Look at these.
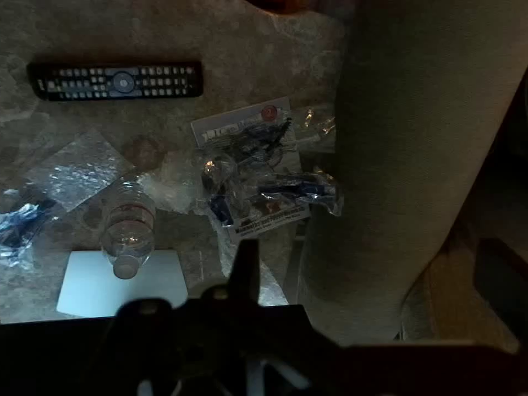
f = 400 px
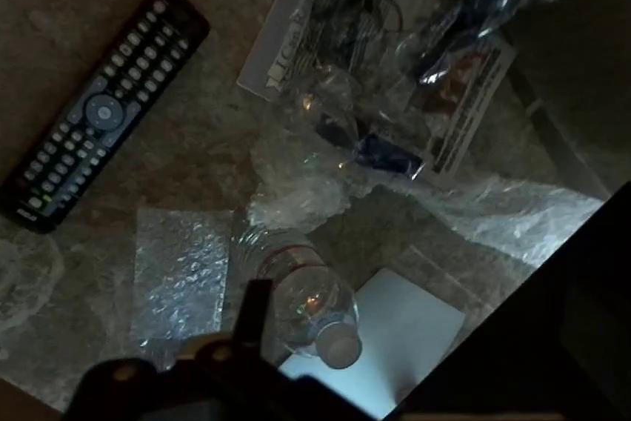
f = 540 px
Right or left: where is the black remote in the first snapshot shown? Left.
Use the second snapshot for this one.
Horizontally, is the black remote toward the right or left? Left.
